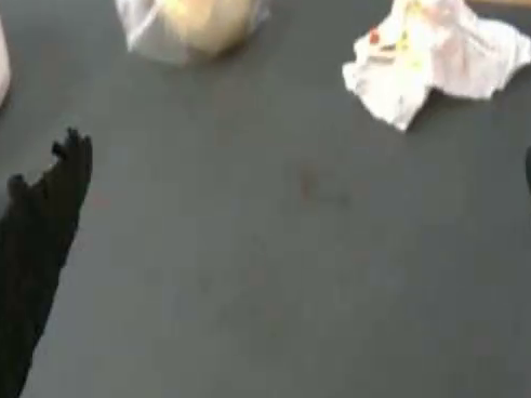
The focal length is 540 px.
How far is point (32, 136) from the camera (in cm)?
38.6
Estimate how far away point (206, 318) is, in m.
0.271
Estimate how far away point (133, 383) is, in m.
0.255
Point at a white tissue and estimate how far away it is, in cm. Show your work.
Position in the image: (434, 43)
Edges: (389, 123), (475, 15)
Size in pixels = √((475 - 389)² + (123 - 15)²) = 138 px
True size ≈ 9.2 cm
Distance from the camera = focal length × true size / size in pixels = 540 × 9.2 / 138 = 36.0 cm
